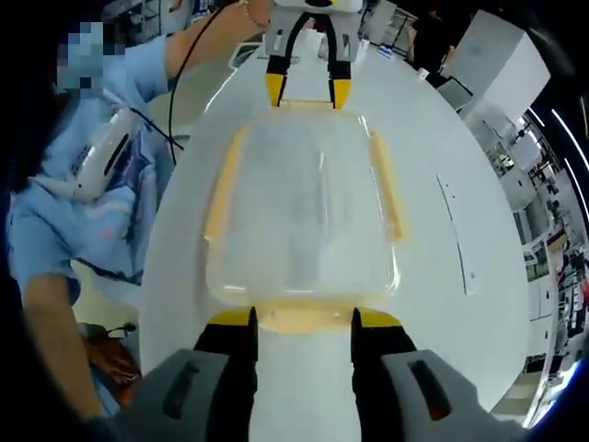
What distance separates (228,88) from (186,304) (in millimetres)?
502

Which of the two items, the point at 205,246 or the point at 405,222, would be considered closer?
the point at 205,246

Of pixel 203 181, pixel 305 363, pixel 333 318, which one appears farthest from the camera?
pixel 203 181

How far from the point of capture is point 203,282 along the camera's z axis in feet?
0.700

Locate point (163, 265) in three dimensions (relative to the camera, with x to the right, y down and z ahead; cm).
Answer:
(-19.3, 5.6, 20.7)

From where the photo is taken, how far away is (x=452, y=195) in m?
0.388

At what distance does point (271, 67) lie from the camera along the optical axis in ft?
0.516

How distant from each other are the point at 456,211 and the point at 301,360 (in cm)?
45.9

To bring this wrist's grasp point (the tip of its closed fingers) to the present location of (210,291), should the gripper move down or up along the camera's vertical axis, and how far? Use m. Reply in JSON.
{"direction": "down", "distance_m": 0.028}

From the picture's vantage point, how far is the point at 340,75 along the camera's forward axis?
164 millimetres

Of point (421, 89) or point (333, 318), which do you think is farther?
point (421, 89)

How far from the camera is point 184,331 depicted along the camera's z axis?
0.181 meters

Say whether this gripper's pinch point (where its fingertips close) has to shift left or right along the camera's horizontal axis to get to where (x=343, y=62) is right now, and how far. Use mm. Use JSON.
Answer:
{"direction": "right", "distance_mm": 30}

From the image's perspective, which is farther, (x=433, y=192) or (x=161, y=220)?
(x=433, y=192)

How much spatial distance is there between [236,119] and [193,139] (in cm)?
9.9

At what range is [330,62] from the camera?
15.5 centimetres

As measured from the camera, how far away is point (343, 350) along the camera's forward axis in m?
0.211

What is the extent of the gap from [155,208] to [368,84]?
77.9 centimetres

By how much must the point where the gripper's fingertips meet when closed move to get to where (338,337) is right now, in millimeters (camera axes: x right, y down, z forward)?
(31, 91, 90)

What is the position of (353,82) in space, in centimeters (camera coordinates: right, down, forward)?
(17.0, -50.2, 53.6)

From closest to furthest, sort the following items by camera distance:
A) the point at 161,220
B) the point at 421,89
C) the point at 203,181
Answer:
the point at 161,220 < the point at 203,181 < the point at 421,89

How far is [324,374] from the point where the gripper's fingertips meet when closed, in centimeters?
15.2

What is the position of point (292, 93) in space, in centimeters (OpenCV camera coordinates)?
(-3.5, -33.8, 41.8)

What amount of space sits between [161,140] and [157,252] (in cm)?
27.6

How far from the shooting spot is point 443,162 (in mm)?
444

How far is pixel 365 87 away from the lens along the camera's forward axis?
534 millimetres

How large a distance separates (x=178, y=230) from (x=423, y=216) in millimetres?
425
